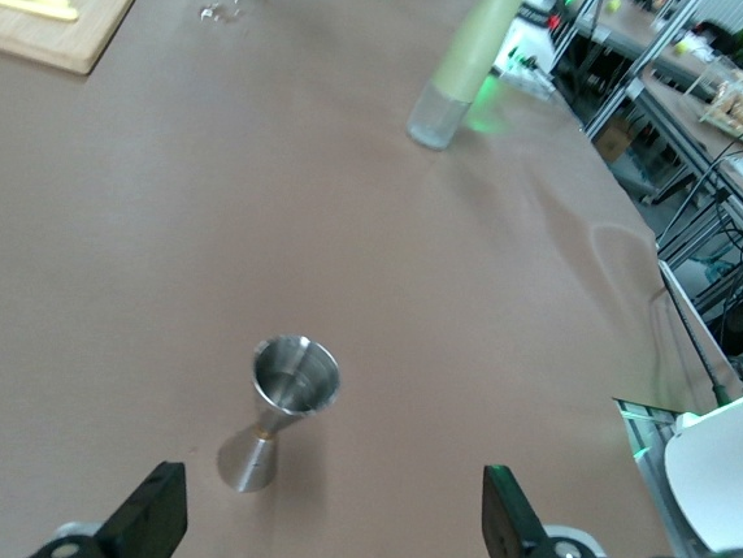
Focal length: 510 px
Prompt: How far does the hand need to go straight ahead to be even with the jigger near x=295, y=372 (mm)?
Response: ~130 mm

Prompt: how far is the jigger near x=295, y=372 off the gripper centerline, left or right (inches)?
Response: 1.3 in left

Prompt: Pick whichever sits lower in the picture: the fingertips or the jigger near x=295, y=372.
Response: the fingertips

